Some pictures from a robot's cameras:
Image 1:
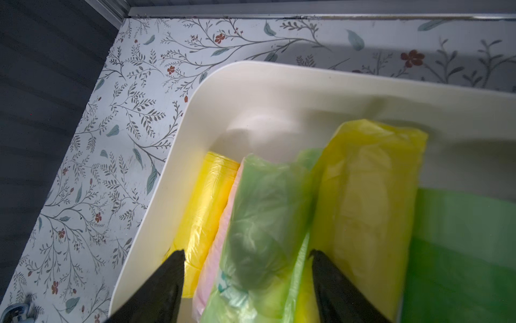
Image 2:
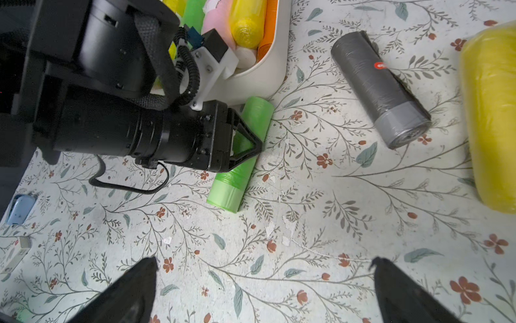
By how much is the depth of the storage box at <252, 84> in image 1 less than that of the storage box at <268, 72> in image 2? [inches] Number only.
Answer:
4.8
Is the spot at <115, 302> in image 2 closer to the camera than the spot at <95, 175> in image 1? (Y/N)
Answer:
Y
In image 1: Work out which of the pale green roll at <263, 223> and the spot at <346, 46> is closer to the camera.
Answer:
pale green roll at <263, 223>
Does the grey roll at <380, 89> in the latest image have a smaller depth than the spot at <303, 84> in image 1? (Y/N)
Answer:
N
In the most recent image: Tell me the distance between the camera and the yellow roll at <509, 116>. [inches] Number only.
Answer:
7.0
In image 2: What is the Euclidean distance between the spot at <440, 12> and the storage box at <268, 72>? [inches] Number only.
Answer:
9.6
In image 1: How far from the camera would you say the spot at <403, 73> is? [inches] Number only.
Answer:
6.9
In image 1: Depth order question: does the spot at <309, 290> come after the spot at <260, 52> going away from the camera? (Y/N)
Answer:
N
